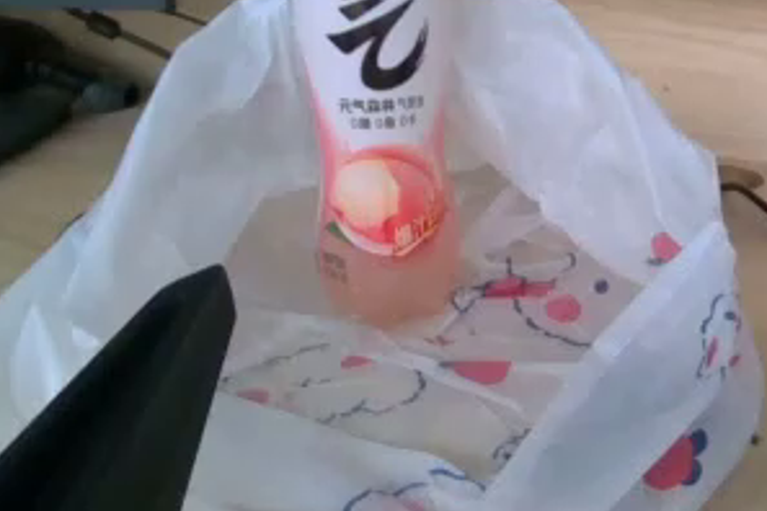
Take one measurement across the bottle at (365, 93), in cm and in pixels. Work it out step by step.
True size: about 5.5 cm
Edges: (314, 95), (445, 91)
Size in the image = sqrt((445 - 314)^2 + (95 - 91)^2) = 131 px
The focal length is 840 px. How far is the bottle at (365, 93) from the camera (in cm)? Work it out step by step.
Distance from the camera = focal length * true size / size in the image = 840 * 5.5 / 131 = 35.3 cm
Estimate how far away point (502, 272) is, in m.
0.438
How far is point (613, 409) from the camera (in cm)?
28.5
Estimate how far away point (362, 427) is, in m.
0.335
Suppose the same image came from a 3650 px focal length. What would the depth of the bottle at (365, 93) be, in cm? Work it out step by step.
Distance from the camera = focal length * true size / size in the image = 3650 * 5.5 / 131 = 153.2 cm
